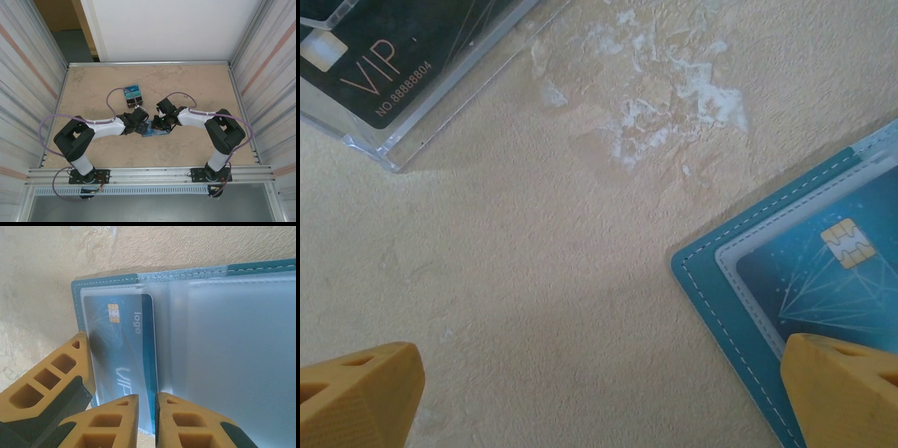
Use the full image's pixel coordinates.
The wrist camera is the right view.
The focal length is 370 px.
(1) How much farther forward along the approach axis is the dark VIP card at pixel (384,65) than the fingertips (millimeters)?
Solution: 54mm
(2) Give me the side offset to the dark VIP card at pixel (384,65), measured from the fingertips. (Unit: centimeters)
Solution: 6.7cm to the left
